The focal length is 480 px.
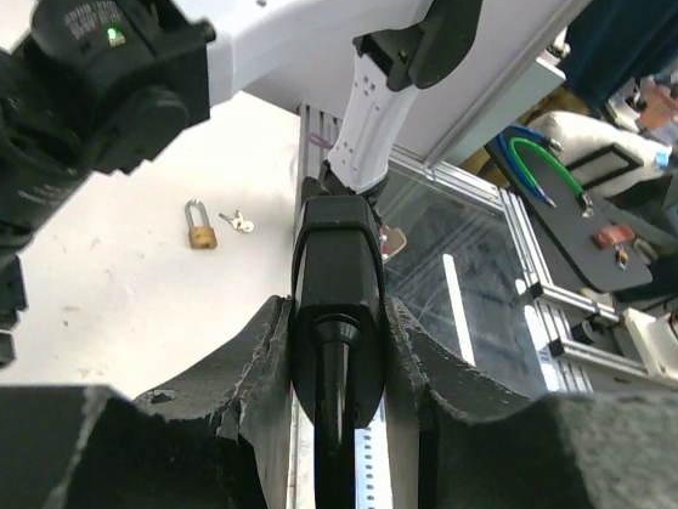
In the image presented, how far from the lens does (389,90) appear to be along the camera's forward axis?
0.425 m

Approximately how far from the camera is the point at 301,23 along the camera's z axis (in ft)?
0.914

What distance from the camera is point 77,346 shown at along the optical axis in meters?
0.451

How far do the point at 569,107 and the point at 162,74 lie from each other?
214.3cm

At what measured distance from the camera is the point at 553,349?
833 millimetres

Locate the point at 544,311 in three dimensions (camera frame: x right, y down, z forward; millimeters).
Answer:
(390, 108, 899)

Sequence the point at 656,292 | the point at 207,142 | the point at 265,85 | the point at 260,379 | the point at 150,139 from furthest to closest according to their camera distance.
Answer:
the point at 656,292, the point at 265,85, the point at 207,142, the point at 150,139, the point at 260,379

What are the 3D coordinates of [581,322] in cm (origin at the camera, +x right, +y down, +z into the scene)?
(47.5, 13.3, 92.8)

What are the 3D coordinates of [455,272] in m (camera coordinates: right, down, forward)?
(0.203, 0.032, 0.832)

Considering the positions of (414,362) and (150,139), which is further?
(150,139)

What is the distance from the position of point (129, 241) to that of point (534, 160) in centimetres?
116.7

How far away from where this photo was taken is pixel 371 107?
0.459 metres

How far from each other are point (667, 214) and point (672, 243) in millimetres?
274

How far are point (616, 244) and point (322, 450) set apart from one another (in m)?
1.389

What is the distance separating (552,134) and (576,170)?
0.894 feet

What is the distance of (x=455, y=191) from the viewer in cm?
100.2

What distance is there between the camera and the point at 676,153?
247.7cm

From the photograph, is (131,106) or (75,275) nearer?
(131,106)

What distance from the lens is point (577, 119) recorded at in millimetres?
1679

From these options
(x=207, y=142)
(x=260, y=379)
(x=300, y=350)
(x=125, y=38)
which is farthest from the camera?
(x=207, y=142)

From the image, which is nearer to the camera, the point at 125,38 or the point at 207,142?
the point at 125,38

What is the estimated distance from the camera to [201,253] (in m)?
0.584

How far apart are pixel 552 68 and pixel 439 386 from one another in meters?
0.943
